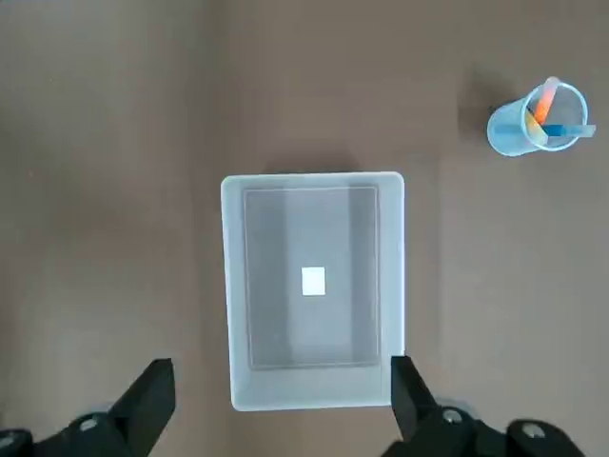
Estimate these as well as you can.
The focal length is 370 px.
point [40, 258] distance to camera: 57.8 cm
point [422, 394] distance to camera: 11.0 cm
point [447, 392] distance to camera: 60.9 cm
